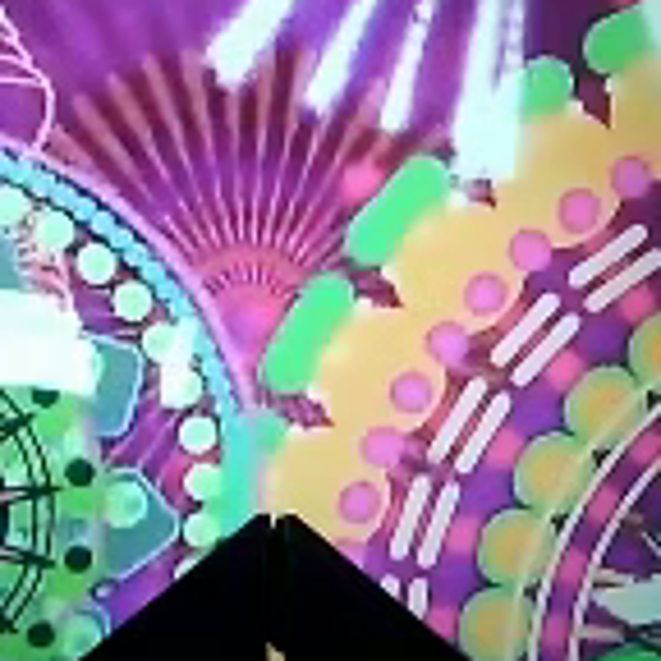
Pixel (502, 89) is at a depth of 454mm.
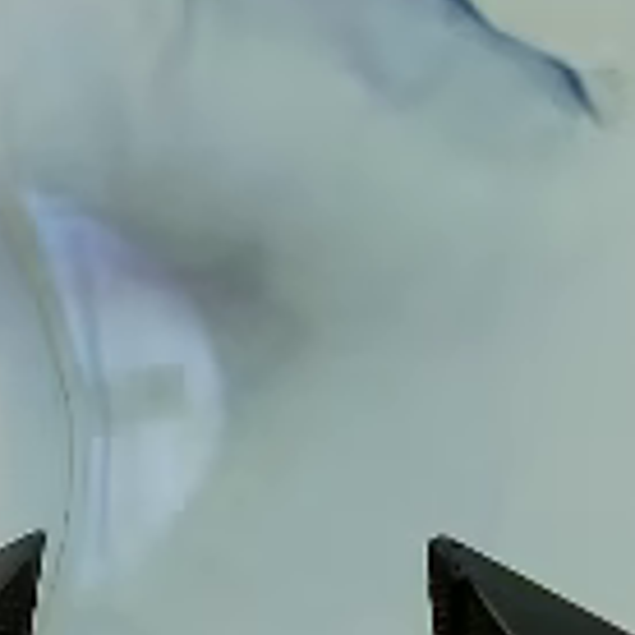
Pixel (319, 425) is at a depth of 401mm.
